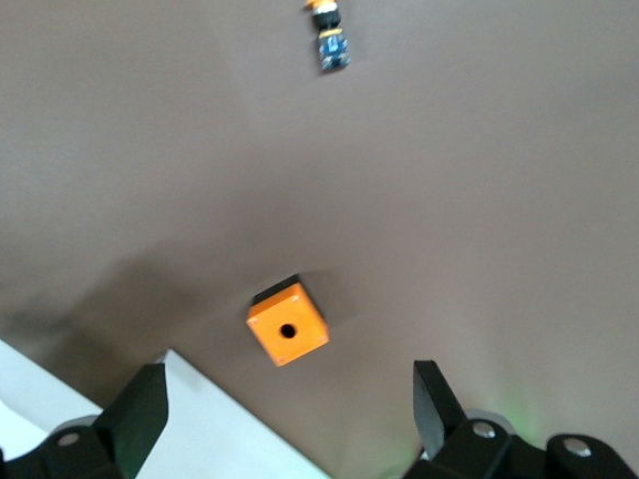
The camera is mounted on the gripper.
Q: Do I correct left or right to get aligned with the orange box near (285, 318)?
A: left
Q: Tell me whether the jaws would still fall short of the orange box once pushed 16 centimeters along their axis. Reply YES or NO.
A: YES
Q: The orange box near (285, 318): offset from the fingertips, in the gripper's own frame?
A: left 2.6 centimeters / down 10.8 centimeters / forward 34.9 centimeters
